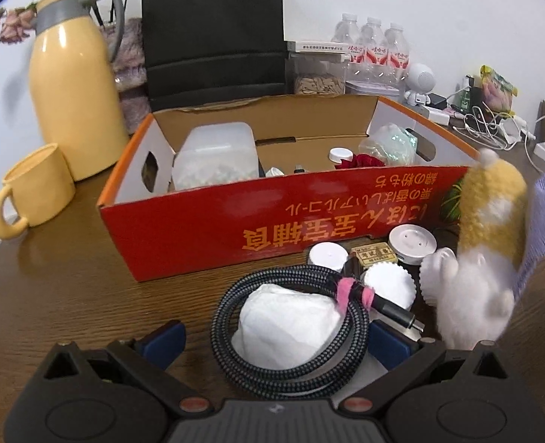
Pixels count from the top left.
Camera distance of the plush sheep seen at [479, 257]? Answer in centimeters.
11.8
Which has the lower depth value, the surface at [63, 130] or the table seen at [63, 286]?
table seen at [63, 286]
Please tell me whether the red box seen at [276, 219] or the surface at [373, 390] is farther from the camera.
red box seen at [276, 219]
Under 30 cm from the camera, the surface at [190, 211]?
yes
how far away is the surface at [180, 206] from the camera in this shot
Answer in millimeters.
159
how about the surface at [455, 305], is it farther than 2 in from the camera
yes
